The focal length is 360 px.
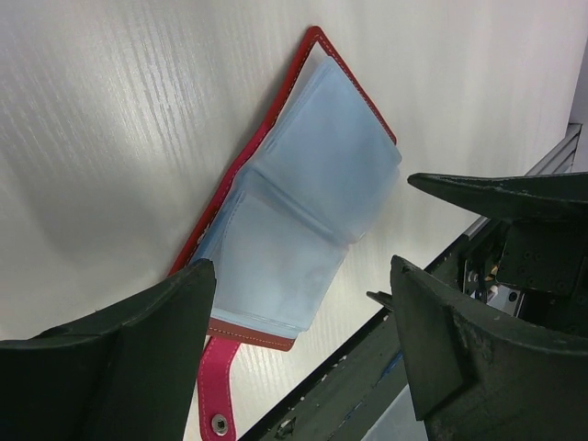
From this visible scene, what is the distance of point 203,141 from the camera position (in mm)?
153

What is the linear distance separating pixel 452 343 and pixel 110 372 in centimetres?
7.6

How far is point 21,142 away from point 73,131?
0.60 inches

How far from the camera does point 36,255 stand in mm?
123

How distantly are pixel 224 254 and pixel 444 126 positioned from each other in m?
0.215

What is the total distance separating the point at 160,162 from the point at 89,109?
0.101 feet

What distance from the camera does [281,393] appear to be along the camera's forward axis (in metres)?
0.244

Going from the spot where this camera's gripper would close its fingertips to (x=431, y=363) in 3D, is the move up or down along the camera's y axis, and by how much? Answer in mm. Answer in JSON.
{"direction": "down", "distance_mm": 21}

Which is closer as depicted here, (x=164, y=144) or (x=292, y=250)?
(x=164, y=144)

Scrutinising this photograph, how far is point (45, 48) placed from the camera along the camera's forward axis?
10.9cm

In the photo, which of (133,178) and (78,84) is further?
(133,178)

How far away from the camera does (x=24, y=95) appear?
10.9 cm

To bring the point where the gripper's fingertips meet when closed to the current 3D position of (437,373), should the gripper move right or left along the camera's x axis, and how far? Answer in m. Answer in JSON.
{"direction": "right", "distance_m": 0.036}

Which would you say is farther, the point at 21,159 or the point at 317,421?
the point at 317,421

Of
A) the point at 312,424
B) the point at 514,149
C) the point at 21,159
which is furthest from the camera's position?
the point at 514,149

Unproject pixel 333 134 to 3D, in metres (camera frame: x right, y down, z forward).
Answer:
(0.019, -0.046, 0.191)

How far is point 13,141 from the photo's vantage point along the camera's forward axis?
11.1cm

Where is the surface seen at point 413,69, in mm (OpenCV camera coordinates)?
(77, -102, 239)

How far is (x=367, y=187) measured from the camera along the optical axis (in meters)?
0.223

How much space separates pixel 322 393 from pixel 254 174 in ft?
0.633

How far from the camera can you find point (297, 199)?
0.616ft

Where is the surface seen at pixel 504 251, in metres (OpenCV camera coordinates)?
(0.130, 0.019, 0.225)

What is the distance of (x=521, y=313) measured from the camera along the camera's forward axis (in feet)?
0.684

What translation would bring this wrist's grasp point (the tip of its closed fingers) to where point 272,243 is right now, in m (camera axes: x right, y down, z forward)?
(-0.014, -0.008, 0.036)

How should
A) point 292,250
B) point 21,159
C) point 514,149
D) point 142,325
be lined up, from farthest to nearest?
point 514,149, point 292,250, point 21,159, point 142,325

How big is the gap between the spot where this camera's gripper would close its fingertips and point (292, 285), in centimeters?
5.6
